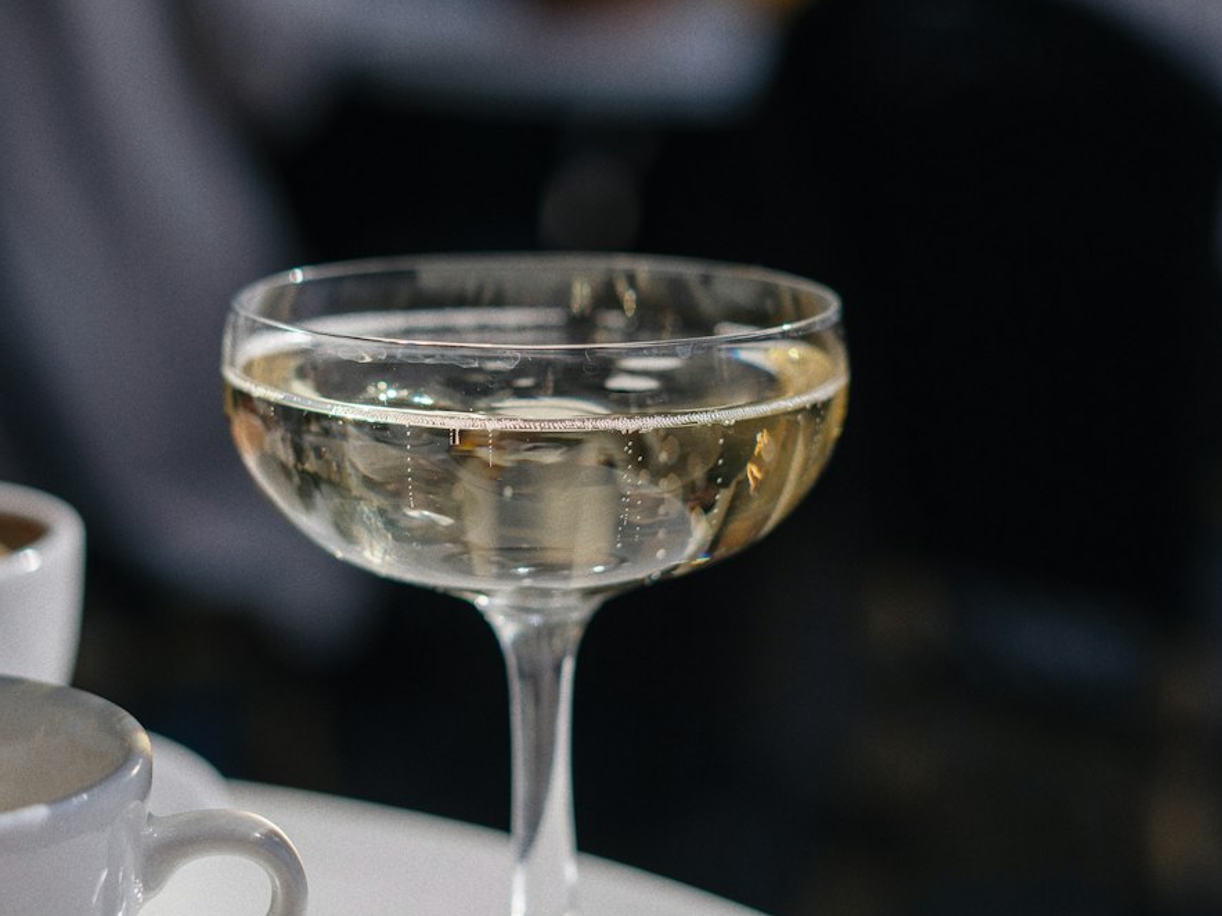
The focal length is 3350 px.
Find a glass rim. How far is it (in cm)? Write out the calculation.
Position in the image: (534, 258)
Edges: (231, 299), (837, 303)
Size in the image = √((837 − 231)² + (303 − 299)²) = 606 px
Actual size ≈ 9.7 cm
Depth = focal length × actual size ÷ size in the image = 3350 × 9.7 ÷ 606 = 53.6 cm
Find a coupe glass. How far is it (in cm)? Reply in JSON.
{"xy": [537, 536], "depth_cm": 49.7}
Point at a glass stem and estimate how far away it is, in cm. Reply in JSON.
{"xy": [541, 817], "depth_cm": 52.3}
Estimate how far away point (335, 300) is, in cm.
55.5
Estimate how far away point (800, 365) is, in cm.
50.2
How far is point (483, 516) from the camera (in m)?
0.495
